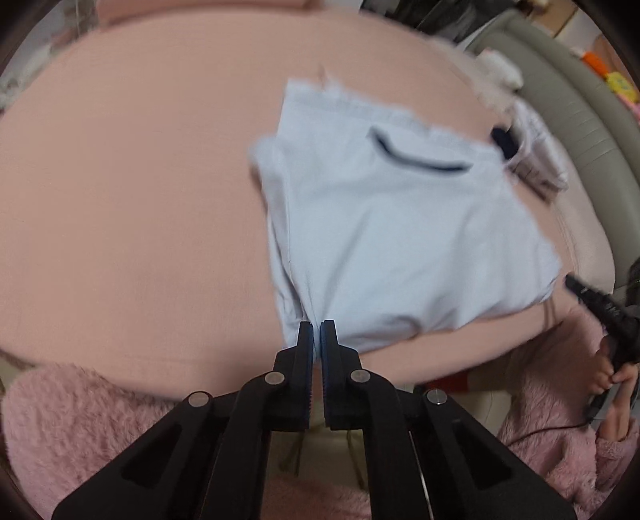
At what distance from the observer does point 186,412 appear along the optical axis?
5.8 centimetres

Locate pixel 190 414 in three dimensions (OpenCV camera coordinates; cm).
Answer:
(-3.7, 4.4, 5.7)

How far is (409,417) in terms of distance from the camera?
0.208ft

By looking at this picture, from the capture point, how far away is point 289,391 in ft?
0.240

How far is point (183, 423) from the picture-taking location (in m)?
0.052

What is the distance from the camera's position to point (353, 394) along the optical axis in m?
0.072

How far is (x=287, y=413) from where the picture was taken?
6.6cm

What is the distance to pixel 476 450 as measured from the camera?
0.145 ft

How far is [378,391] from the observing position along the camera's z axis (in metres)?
0.067

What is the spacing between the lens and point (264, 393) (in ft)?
0.222
